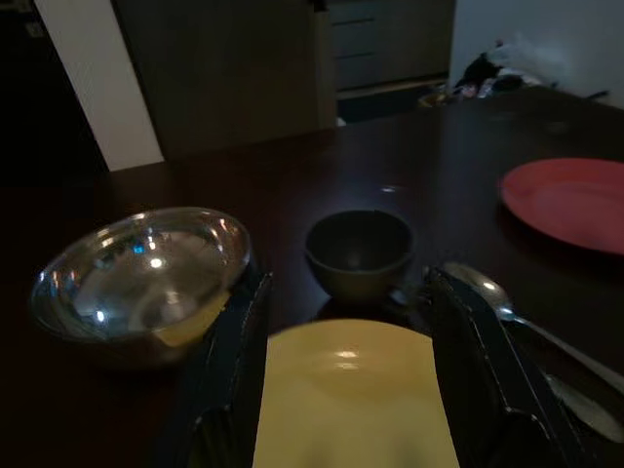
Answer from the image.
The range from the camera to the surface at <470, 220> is 436 mm.
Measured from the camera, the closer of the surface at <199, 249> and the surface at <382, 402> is the surface at <382, 402>.
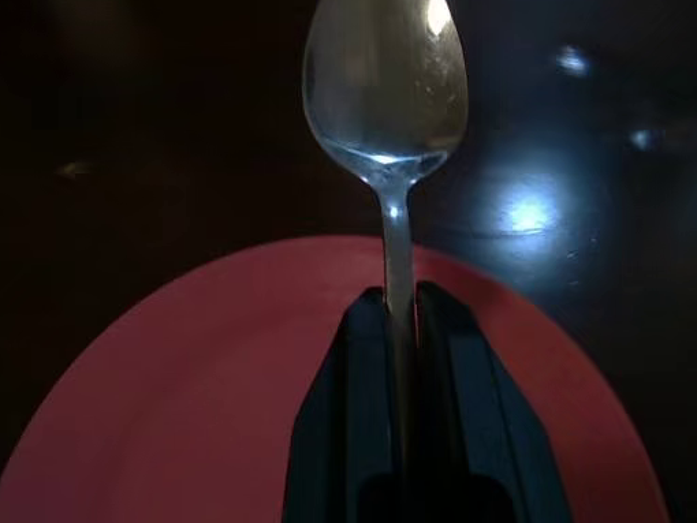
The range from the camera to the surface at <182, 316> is 226 mm.
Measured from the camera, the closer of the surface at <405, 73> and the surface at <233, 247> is the surface at <405, 73>.
